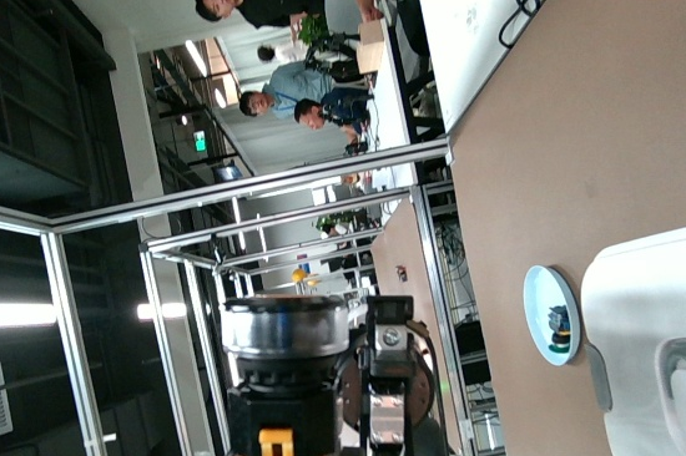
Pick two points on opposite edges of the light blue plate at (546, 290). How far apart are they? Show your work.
Physical size ≈ 17.7 cm
Edges: (539, 266), (564, 362)
Size in pixels = √((564 − 539)² + (362 − 266)²) = 99 px
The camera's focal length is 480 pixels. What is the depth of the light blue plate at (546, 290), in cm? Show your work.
Depth = focal length × physical size / size in pixels = 480 × 17.7 / 99 = 85.8 cm
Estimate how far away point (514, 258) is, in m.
1.034
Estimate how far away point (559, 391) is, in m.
0.931
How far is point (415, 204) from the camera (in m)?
2.069
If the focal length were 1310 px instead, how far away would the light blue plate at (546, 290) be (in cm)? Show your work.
Depth = focal length × physical size / size in pixels = 1310 × 17.7 / 99 = 234.2 cm
